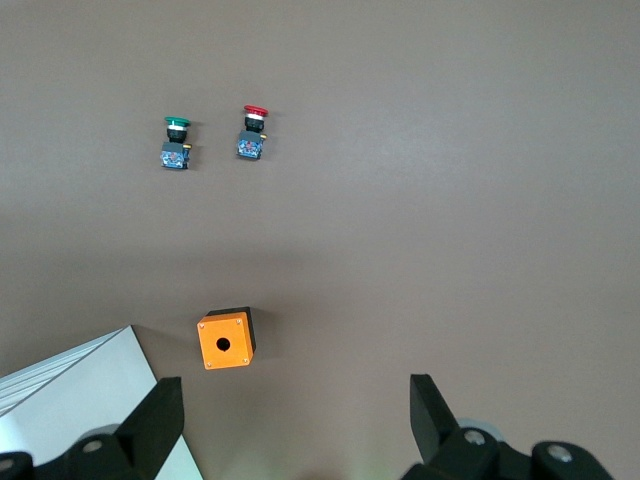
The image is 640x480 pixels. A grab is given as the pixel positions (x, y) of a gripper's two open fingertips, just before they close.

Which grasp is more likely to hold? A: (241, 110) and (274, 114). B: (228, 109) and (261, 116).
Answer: A

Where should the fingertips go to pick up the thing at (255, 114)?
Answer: [[237, 130], [273, 137]]

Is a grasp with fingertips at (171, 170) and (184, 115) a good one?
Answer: Yes

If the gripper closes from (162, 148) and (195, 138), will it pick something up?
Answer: Yes

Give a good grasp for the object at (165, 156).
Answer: [[163, 141], [197, 147]]

